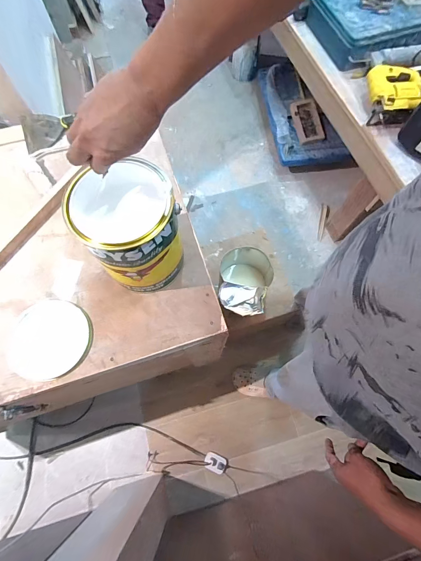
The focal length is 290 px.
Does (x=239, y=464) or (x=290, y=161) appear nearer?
(x=239, y=464)

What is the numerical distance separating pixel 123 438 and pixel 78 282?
32.94 inches

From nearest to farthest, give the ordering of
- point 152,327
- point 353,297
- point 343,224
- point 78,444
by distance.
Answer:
point 353,297, point 152,327, point 78,444, point 343,224

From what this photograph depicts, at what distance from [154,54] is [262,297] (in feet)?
2.046

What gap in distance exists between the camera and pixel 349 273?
0.273 m

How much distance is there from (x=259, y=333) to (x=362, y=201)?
85.4cm

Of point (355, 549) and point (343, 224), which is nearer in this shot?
point (355, 549)

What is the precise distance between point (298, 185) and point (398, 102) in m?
0.663

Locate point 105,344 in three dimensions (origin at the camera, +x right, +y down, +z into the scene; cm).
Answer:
(-20.4, 12.5, 56.4)

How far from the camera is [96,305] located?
0.588 metres

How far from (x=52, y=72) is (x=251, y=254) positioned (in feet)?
3.468

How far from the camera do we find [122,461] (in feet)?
3.680

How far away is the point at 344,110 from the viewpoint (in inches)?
42.94

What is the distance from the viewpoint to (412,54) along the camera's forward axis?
1089mm

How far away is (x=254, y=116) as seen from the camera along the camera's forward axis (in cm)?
181.6

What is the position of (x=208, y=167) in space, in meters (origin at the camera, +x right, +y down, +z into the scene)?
(-0.012, -0.643, 1.663)

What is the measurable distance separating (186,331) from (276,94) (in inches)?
63.86

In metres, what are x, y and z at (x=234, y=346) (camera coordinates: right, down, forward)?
(0.108, 0.299, 1.298)

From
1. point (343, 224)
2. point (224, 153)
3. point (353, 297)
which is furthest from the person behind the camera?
point (224, 153)

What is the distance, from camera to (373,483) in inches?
16.61

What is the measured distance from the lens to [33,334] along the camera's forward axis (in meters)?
0.565

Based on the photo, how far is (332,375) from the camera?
0.351 metres

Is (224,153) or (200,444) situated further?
(224,153)
